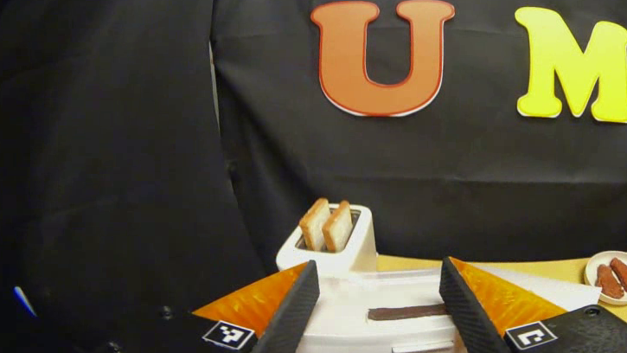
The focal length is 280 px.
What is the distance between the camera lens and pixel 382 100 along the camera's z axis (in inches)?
20.70

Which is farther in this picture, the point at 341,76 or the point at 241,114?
the point at 241,114

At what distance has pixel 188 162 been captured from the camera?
604 mm

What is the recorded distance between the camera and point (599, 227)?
0.400 metres

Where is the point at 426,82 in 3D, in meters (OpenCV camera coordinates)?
(0.218, -0.212, 0.482)

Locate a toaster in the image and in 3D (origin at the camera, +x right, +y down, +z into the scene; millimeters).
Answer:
(327, 260), at (14, 134, 372)

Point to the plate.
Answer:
[619,276]

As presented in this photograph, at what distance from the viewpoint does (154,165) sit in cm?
53.7

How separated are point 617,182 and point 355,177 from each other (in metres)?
0.651

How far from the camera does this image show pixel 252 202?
2.424 feet

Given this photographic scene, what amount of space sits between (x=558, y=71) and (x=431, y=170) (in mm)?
375

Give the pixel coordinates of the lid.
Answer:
[390,336]

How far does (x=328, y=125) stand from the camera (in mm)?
584

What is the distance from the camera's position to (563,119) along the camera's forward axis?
384 millimetres

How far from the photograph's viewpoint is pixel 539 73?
0.376 metres

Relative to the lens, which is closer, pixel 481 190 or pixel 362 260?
pixel 362 260

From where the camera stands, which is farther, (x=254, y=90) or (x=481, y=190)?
(x=254, y=90)

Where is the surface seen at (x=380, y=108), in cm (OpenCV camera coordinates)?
(13.4, -15.7, 53.2)

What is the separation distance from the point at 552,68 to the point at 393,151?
1.331 ft

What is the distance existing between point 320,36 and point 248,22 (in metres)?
0.193
